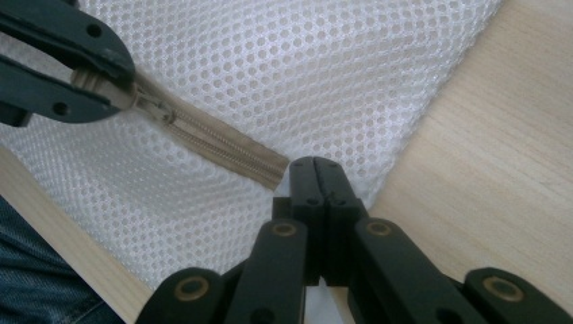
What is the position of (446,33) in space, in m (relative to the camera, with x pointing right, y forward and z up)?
(0.057, 0.103, 0.046)

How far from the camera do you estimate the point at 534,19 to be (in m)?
0.10

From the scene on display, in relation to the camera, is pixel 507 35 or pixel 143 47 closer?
pixel 507 35

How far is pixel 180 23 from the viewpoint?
129 mm

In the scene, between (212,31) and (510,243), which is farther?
(212,31)

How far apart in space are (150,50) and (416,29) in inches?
4.36

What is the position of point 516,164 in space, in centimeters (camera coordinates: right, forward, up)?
(8.0, 10.1, -0.1)

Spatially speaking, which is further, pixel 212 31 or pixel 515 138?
pixel 212 31

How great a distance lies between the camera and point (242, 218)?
0.12 m

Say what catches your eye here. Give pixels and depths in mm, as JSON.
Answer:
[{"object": "zipper", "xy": [223, 143], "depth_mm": 119}]

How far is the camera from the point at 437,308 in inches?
1.78

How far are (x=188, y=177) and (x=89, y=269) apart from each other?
2.68 inches

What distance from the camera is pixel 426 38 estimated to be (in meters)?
0.10

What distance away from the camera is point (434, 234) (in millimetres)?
106

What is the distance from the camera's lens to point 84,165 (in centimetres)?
13.4

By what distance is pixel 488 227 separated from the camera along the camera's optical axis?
102mm

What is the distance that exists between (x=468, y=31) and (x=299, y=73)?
6.1cm
